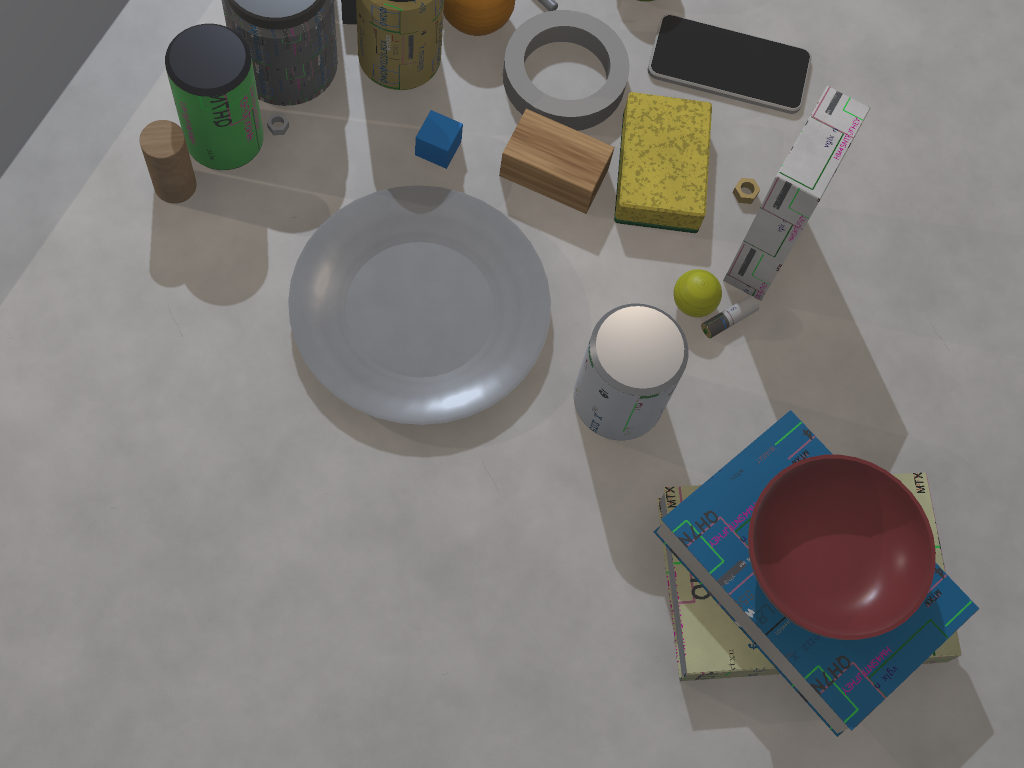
The scene depth at the bowl near (x=841, y=547) is 104.7 centimetres.
The photo places the block near (x=556, y=161) at a depth of 118.0 centimetres.
Point (x=697, y=104) is at a depth of 121.9 centimetres.
The cube near (x=438, y=139) is at a depth of 119.0 centimetres.
